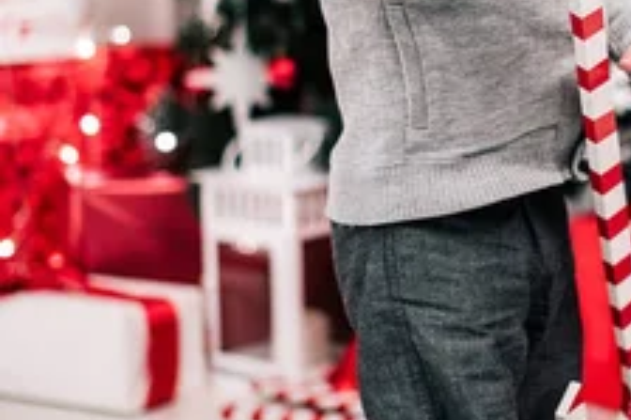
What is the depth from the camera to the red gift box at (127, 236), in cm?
339.4
